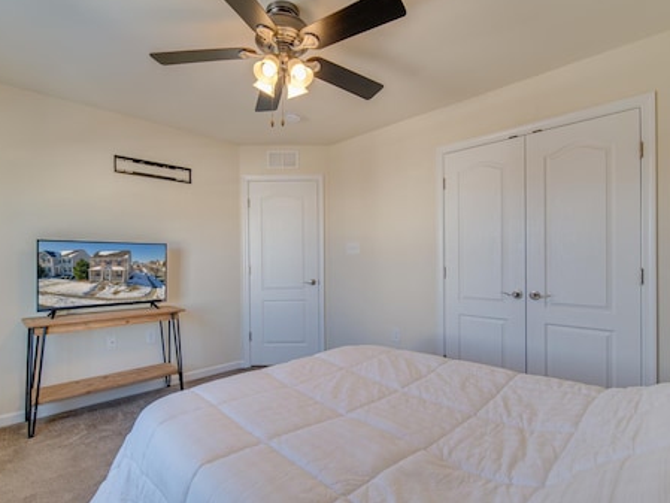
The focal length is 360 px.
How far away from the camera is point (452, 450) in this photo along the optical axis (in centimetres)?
106

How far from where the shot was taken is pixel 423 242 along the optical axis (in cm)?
332

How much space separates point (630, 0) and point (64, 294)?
4.04 meters

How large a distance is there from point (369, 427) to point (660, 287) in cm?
209

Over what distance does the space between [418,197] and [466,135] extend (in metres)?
0.66

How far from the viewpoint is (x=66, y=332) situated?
2.67 m

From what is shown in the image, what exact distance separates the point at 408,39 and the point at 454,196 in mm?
1357

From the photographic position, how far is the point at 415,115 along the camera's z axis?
3319 millimetres

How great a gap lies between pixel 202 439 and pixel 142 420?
39 centimetres

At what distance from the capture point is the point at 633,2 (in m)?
1.87

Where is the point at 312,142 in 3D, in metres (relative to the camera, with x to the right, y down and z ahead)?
(-0.25, -1.20, 4.01)

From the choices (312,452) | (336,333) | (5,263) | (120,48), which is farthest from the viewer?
(336,333)

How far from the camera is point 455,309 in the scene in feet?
10.0

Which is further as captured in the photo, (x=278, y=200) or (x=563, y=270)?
(x=278, y=200)

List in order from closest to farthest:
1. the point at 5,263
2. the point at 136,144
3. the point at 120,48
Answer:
the point at 120,48 → the point at 5,263 → the point at 136,144

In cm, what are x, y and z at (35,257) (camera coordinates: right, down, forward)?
(-234, 5, 279)

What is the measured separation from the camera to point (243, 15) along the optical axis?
61.1 inches

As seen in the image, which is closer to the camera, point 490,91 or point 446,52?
point 446,52

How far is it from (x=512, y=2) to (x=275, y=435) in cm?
227

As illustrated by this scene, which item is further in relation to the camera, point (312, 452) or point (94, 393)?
point (94, 393)

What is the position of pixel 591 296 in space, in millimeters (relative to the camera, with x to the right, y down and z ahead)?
(1727, 307, 2385)

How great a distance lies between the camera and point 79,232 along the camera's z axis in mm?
3015

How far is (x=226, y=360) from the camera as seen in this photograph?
3907mm
